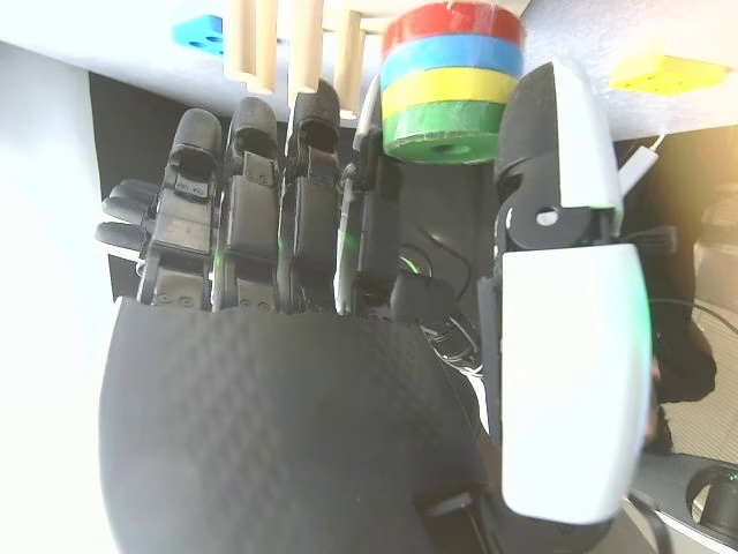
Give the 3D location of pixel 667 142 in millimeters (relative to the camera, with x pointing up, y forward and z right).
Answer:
(173, 399, 306)

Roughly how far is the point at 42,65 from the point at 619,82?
0.45 m

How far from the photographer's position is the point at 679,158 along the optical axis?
0.39 meters

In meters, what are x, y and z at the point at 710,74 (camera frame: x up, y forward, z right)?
(0.124, 0.198, 0.178)

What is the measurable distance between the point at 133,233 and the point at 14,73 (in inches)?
9.28

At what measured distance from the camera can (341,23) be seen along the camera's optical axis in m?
0.14

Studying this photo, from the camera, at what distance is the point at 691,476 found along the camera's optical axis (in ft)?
1.49

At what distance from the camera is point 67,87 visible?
0.34 m

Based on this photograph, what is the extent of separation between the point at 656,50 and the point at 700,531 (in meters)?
0.52

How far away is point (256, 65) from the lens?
0.12 metres

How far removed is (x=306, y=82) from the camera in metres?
0.12

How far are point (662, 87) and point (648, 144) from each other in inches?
9.84

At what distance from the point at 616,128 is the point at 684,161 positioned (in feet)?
0.26

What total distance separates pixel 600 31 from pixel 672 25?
0.03 metres

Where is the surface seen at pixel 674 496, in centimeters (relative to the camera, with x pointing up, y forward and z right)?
(-23.8, 45.9, 36.2)

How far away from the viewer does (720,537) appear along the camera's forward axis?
40.9 centimetres

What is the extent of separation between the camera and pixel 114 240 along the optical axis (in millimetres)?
208

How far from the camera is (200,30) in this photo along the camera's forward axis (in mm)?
198
